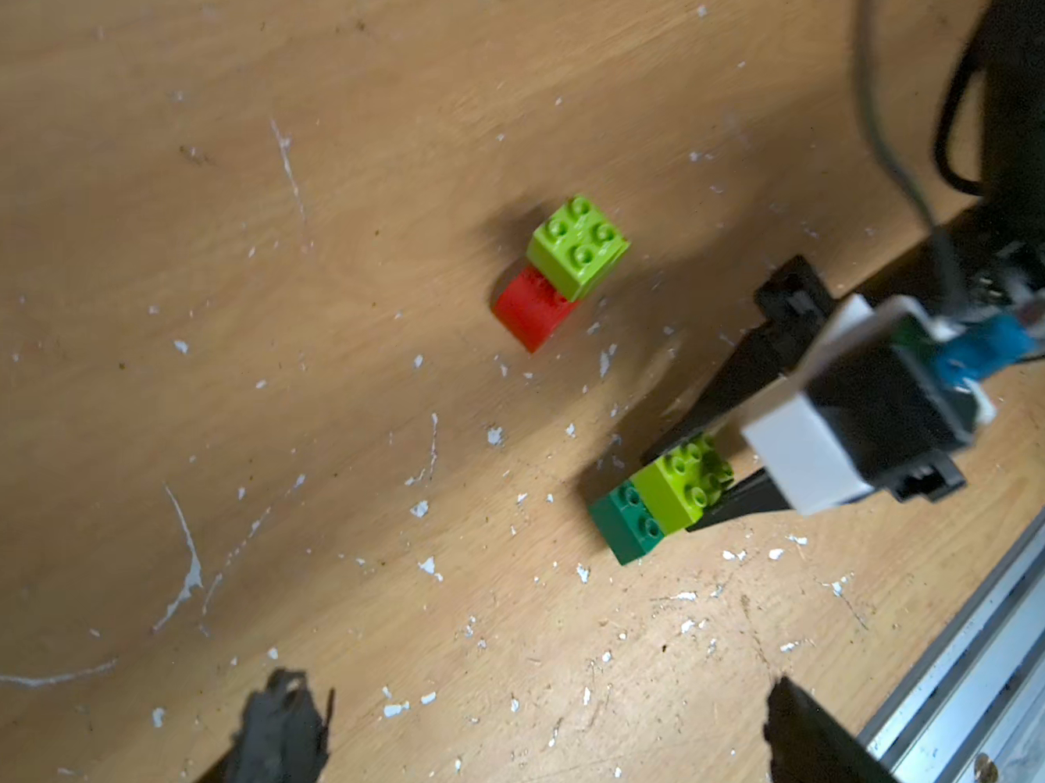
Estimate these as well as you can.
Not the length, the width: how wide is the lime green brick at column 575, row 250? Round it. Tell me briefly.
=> For the lime green brick at column 575, row 250, the width is 4 centimetres.
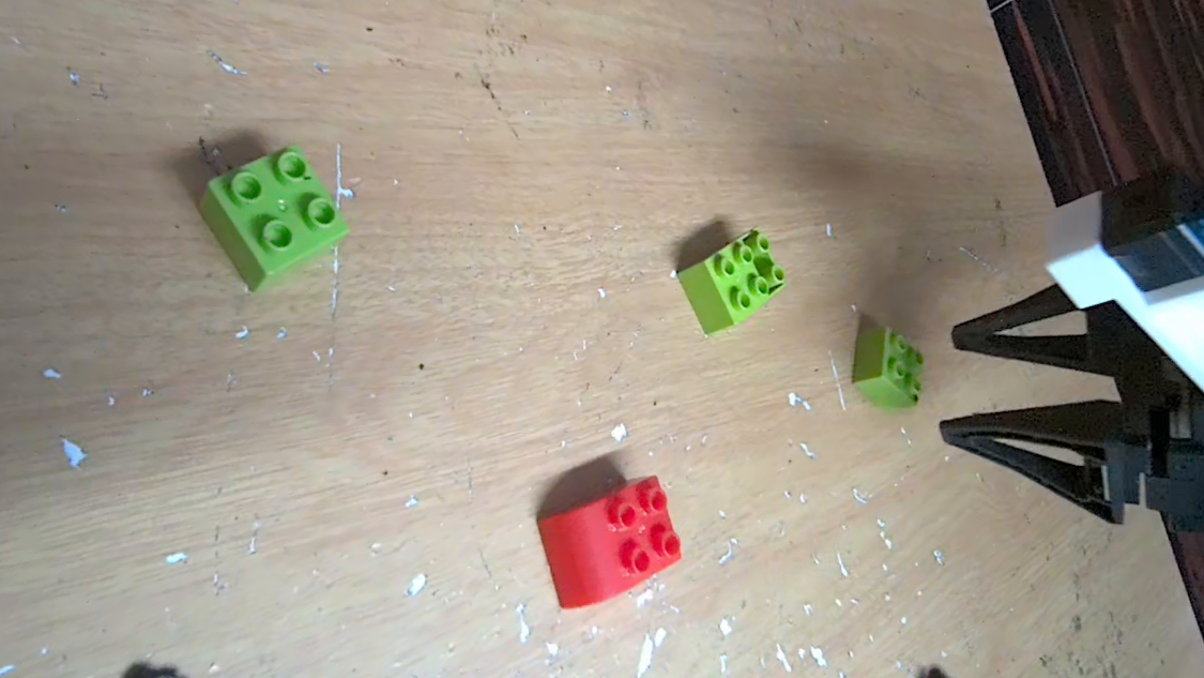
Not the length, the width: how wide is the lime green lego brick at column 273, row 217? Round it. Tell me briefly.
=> For the lime green lego brick at column 273, row 217, the width is 4 centimetres.
